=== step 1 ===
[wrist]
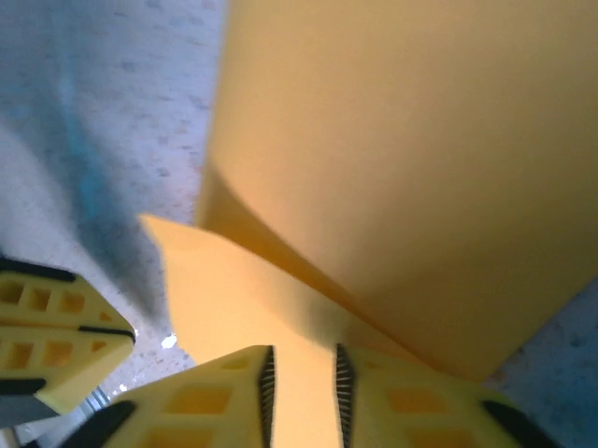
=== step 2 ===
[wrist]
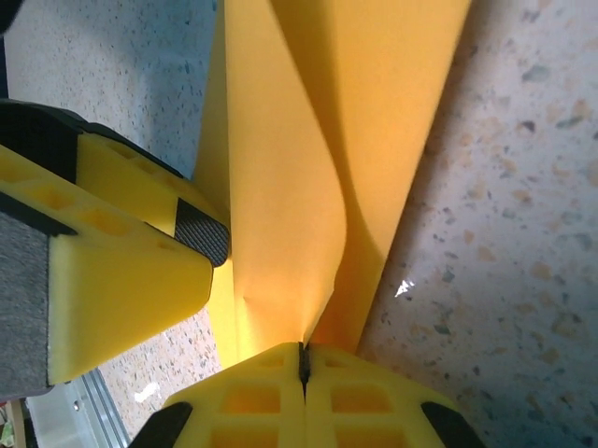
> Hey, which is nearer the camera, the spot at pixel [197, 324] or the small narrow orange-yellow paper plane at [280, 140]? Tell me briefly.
Should be the small narrow orange-yellow paper plane at [280, 140].
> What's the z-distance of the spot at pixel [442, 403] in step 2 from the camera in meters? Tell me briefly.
0.062m.
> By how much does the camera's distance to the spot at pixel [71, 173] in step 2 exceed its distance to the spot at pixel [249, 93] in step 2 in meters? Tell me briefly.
By about 0.032m.
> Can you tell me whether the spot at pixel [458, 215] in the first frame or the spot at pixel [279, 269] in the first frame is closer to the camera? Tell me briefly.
It looks like the spot at pixel [458, 215] in the first frame is nearer.
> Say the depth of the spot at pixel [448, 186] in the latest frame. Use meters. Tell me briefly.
0.072m, roughly.
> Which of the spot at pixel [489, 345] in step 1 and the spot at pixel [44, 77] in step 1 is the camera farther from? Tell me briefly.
The spot at pixel [44, 77] in step 1, by depth.
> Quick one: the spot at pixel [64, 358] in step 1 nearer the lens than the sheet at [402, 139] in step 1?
No.
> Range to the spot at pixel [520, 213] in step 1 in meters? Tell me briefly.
About 0.063m.
